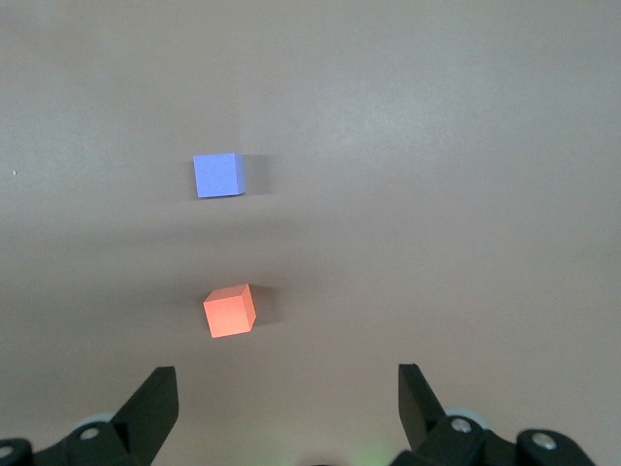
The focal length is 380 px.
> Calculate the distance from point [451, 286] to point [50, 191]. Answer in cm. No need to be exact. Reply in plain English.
The 3D distance between point [451, 286] and point [50, 191] comes to 68 centimetres.
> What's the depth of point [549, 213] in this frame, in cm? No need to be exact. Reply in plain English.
Point [549, 213] has a depth from the camera of 60 centimetres.
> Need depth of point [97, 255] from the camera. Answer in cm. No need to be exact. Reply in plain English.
The distance between the lens and point [97, 255] is 62 centimetres.
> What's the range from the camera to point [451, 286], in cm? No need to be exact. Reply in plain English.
The z-distance from the camera to point [451, 286] is 63 centimetres.
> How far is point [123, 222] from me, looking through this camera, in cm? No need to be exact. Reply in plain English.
In camera coordinates, point [123, 222] has a depth of 61 centimetres.
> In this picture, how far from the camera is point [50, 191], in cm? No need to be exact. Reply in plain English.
Point [50, 191] is at a depth of 60 centimetres.
